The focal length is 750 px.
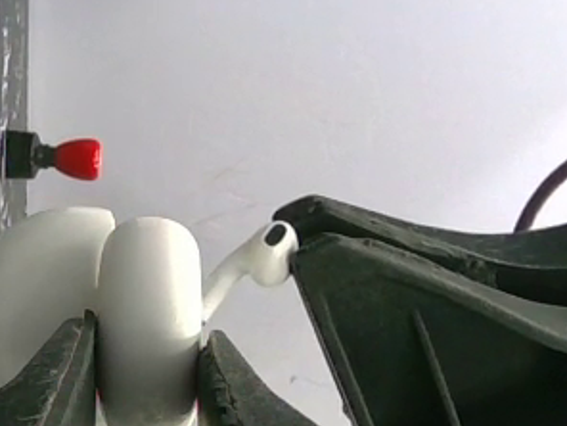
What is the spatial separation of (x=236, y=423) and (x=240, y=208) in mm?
698

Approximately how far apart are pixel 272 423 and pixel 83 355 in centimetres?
4.1

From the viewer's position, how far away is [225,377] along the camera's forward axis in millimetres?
110

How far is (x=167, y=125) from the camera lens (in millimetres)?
751

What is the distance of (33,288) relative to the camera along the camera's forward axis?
0.14 meters

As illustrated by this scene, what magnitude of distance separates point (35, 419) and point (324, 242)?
10.0 centimetres

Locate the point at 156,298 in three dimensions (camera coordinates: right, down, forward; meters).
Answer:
(-0.023, 0.015, 0.134)

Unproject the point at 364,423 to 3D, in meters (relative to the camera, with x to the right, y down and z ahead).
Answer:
(0.021, 0.056, 0.204)

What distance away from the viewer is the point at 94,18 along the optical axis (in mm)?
709

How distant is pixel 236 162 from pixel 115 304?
64.3cm

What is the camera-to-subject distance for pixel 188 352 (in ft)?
0.44

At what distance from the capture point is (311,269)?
179mm

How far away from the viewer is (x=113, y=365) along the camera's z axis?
132mm

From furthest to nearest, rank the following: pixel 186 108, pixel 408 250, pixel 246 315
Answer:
1. pixel 246 315
2. pixel 186 108
3. pixel 408 250

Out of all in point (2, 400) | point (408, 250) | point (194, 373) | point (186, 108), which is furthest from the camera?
point (186, 108)

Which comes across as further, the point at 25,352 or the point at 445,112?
the point at 445,112

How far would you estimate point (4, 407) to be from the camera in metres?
0.09

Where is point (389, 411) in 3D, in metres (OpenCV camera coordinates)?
(0.028, 0.054, 0.210)

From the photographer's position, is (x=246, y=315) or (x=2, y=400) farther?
(x=246, y=315)

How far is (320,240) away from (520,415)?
3.21 inches

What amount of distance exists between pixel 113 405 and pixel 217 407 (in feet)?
0.14

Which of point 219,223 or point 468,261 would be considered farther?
point 219,223

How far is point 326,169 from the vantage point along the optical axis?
0.79 meters
